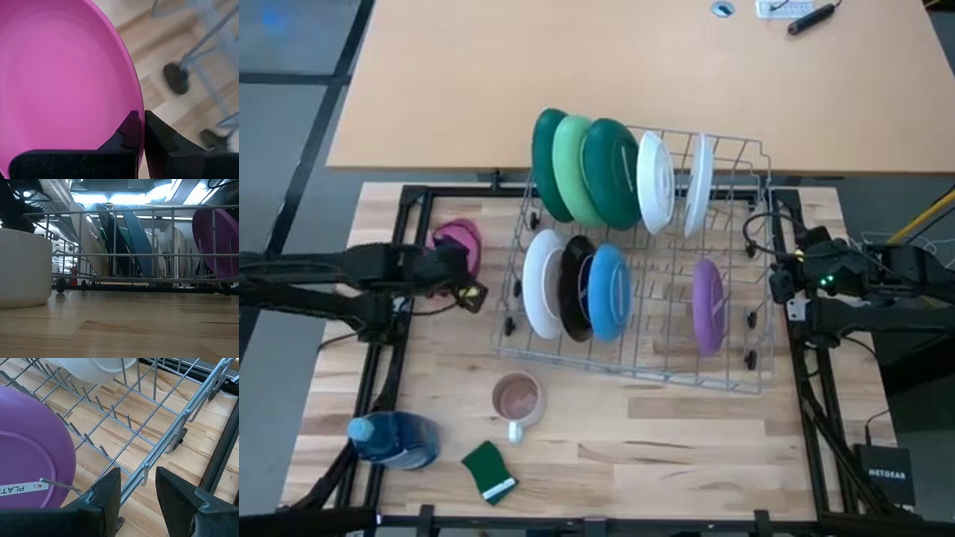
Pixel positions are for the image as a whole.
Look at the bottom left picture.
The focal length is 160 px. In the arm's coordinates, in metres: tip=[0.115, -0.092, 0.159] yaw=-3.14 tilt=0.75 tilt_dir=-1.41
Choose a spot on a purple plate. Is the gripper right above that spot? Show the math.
Purple plate: pixel (10, 447)
Going straight down, the gripper lands at: (146, 496)
Error right in the picture ≈ -0.120 m
Error up in the picture ≈ 0.030 m
Picture right, in the arm's axes = (cos(yaw), sin(yaw)) = (cos(-3.14), sin(-3.14)) = (-1.000, -0.002)
Picture up, in the arm's axes = (-sin(yaw), cos(yaw)) = (0.002, -1.000)
Move = error right × picture right + error up × picture up = -0.120 × (-1.000, -0.002) + 0.030 × (0.002, -1.000) = (0.120, -0.030) m
Target = tip + move = (0.115, -0.092) + (0.120, -0.030) = (0.235, -0.122) m
Distance to move = √(0.120² + (-0.030)²) = 0.124 m
Lined up (within 0.02 m)? 0.124 ≥ 0.02, so no
